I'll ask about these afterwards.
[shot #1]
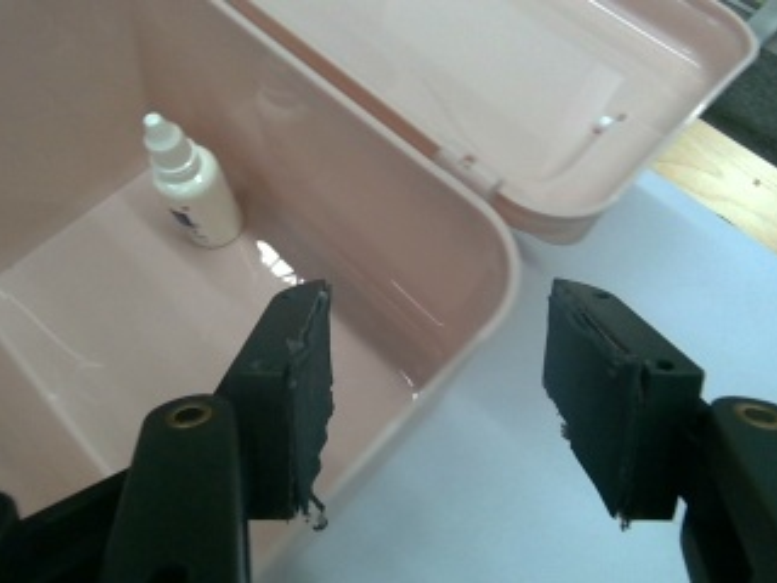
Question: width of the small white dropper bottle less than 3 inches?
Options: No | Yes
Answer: Yes

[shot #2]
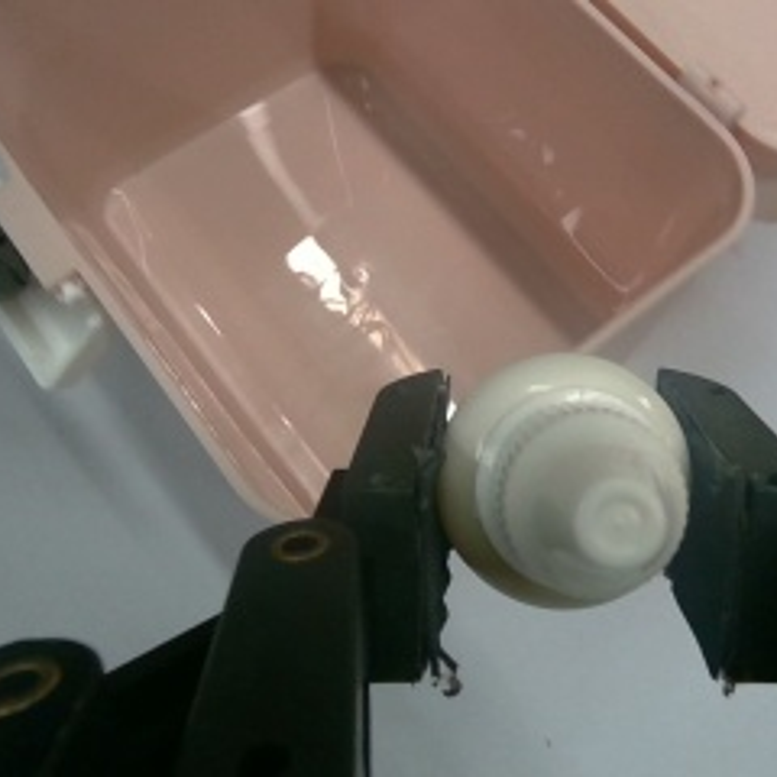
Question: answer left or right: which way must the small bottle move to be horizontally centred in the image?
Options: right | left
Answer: left

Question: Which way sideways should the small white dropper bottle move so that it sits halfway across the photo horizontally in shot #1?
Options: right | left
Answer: right

